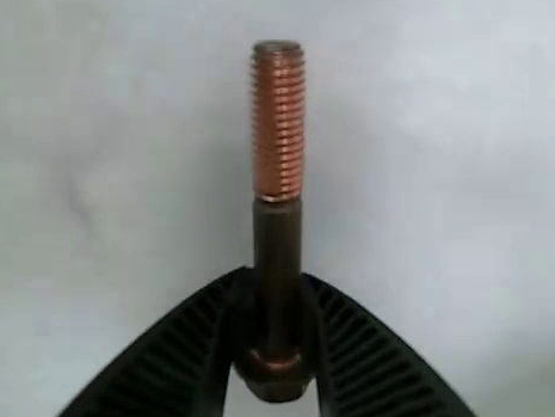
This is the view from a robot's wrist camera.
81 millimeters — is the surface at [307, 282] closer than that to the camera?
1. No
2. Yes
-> 1.
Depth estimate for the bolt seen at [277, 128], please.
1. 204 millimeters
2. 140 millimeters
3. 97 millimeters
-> 3.
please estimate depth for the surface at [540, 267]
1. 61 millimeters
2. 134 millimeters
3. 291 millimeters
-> 2.
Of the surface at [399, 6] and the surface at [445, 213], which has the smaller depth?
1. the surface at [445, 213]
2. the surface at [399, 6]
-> 2.
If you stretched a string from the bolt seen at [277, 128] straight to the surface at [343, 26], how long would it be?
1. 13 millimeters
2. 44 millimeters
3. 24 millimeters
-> 3.
